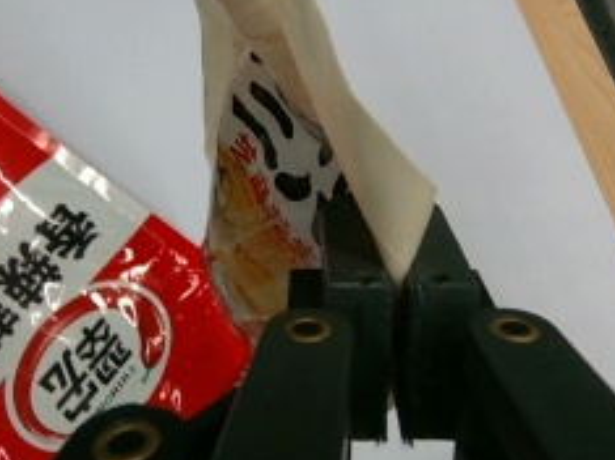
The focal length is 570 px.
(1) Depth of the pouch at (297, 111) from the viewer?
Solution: about 0.104 meters
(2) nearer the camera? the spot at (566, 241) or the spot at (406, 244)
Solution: the spot at (406, 244)
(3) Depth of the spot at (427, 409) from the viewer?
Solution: about 0.081 meters
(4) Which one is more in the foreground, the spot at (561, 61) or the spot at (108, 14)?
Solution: the spot at (108, 14)
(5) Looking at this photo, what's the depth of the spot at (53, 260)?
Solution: about 0.288 meters
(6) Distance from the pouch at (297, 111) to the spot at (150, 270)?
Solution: about 0.219 meters
